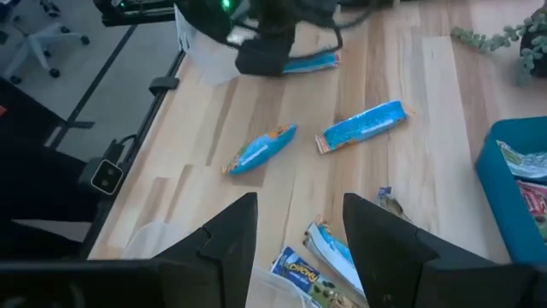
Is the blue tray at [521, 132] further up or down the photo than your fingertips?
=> up
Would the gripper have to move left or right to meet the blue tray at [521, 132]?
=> right
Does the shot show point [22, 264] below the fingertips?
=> yes
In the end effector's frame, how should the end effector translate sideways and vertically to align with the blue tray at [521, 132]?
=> right: 25.8 cm / down: 2.5 cm
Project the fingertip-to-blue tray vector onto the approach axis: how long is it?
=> 19.4 cm
